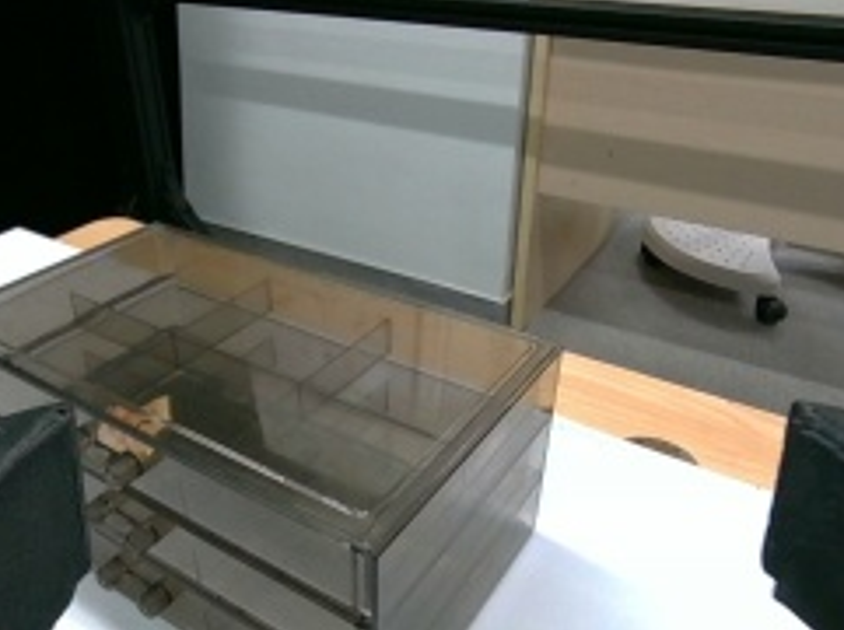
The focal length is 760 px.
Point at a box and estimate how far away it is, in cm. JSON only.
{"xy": [260, 530], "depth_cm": 24.0}
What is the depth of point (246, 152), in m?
1.790
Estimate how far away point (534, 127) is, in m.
1.423
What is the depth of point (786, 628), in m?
0.304
